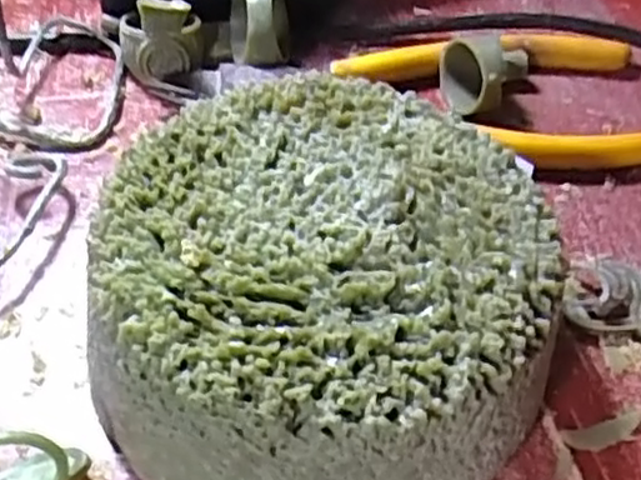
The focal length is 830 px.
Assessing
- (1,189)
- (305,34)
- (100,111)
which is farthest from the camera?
(305,34)

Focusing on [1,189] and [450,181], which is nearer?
[450,181]

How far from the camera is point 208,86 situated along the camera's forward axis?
268 mm

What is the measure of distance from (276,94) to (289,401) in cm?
8.3

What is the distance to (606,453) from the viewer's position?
0.633 feet

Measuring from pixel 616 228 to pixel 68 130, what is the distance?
0.167m

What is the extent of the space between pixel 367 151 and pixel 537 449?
8.0cm

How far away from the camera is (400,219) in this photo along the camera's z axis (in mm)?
178

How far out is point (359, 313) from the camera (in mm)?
165

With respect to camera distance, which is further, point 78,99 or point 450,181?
point 78,99

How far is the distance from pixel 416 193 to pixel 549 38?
0.132 m

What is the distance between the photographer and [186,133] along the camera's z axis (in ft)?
0.630

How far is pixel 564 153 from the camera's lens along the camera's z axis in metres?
0.252

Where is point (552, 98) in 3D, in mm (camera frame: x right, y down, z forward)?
(78, -47, 283)

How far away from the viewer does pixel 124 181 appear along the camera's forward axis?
184 millimetres

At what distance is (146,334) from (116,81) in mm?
134

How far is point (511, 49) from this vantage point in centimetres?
28.0

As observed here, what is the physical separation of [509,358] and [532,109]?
0.138 meters

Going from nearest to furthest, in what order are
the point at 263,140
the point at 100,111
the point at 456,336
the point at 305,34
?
the point at 456,336 → the point at 263,140 → the point at 100,111 → the point at 305,34

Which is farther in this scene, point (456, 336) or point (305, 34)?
point (305, 34)

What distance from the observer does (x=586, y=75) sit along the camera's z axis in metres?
0.290

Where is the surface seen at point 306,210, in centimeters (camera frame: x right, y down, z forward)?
(-0.3, -0.6, 17.8)

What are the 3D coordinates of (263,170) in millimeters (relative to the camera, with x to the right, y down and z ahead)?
(-13, -15, 185)
